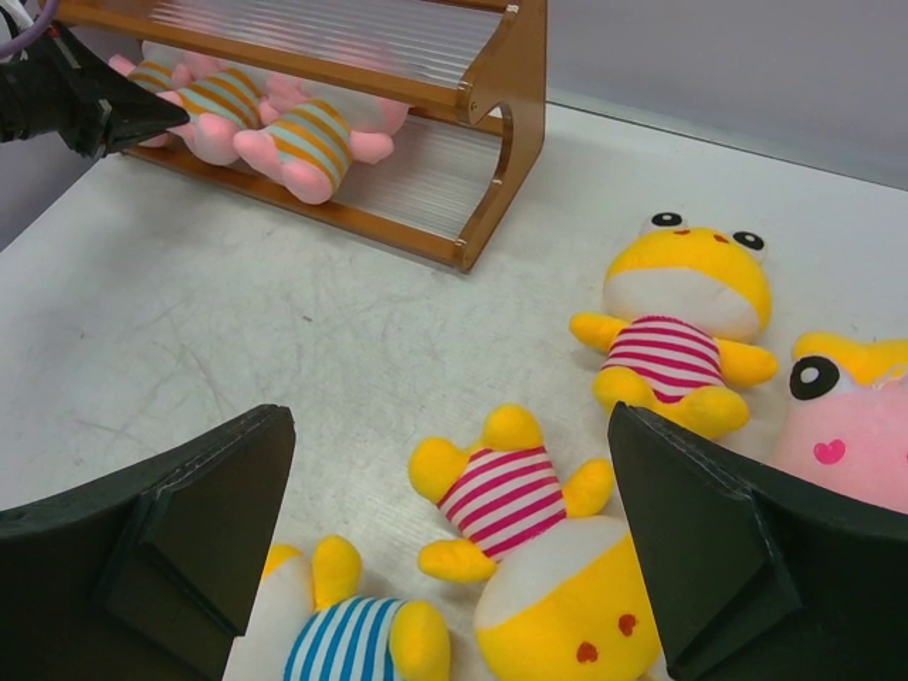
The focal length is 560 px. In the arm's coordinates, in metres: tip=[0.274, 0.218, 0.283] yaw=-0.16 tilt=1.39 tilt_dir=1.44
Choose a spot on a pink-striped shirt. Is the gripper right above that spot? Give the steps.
Pink-striped shirt: pixel (505, 500)
Spot straight below the gripper: (502, 548)
Offset right in the picture: about 0.005 m
Offset up in the picture: about 0.028 m
Picture right, in the arm's axes = (cos(yaw), sin(yaw)) = (cos(-0.16), sin(-0.16)) = (0.987, -0.159)
Picture up, in the arm's axes = (-sin(yaw), cos(yaw)) = (0.159, 0.987)
Move = offset right * picture right + offset up * picture up = 0.005 * (0.987, -0.159) + 0.028 * (0.159, 0.987) = (0.009, 0.027) m
New position = tip + move = (0.274, 0.218) + (0.009, 0.027) = (0.283, 0.245) m
Length of the move = sqrt(0.009^2 + 0.027^2) = 0.028 m
Lined up (within 0.02 m)? 0.028 >= 0.02, so no
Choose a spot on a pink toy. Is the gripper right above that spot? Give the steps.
Pink toy: pixel (843, 440)
Spot straight below the gripper: (502, 548)
Offset right in the picture: about 0.181 m
Offset up in the picture: about 0.037 m
Picture right, in the arm's axes = (cos(yaw), sin(yaw)) = (cos(-0.16), sin(-0.16)) = (0.987, -0.159)
Picture up, in the arm's axes = (-sin(yaw), cos(yaw)) = (0.159, 0.987)
Move = offset right * picture right + offset up * picture up = 0.181 * (0.987, -0.159) + 0.037 * (0.159, 0.987) = (0.185, 0.008) m
New position = tip + move = (0.274, 0.218) + (0.185, 0.008) = (0.459, 0.226) m
Length of the move = sqrt(0.185^2 + 0.008^2) = 0.185 m
Lined up (within 0.02 m)? 0.185 >= 0.02, so no
